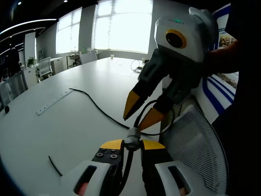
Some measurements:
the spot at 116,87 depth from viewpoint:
64.7 centimeters
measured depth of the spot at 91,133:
30.6 centimeters
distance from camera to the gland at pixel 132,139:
11.2 centimeters
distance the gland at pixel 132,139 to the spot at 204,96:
234.9 centimeters
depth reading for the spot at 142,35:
206.1 centimeters
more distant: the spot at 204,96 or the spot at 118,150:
the spot at 204,96
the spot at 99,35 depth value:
239.6 centimeters
